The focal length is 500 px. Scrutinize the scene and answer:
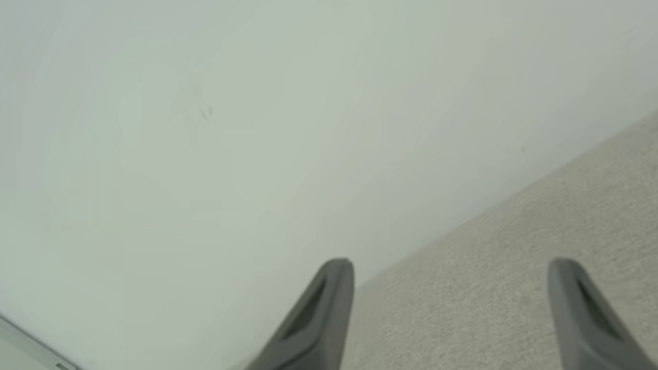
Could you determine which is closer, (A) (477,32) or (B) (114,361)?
(A) (477,32)

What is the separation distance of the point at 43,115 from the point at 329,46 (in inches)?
17.49

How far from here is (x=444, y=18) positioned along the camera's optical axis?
1.921 feet

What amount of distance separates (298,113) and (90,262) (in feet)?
1.612

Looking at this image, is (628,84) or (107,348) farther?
(107,348)

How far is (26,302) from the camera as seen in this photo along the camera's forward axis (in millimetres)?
1029

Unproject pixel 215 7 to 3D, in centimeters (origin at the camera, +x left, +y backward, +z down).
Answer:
(13.2, -66.5, -21.3)

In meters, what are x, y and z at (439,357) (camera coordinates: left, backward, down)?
(-0.074, -0.320, 0.118)

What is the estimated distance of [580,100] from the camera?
22.55 inches

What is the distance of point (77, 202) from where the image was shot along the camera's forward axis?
874 mm

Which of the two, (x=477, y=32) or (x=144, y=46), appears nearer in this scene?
(x=477, y=32)

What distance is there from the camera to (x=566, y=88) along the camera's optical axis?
0.572m

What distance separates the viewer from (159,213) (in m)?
0.839

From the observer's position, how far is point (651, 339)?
0.678ft

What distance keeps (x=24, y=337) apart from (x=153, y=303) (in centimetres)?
31.7

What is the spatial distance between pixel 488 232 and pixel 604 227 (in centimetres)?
13.3

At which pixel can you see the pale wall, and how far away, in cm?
(106, 139), 80.3 cm

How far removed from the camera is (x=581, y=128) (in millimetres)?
587
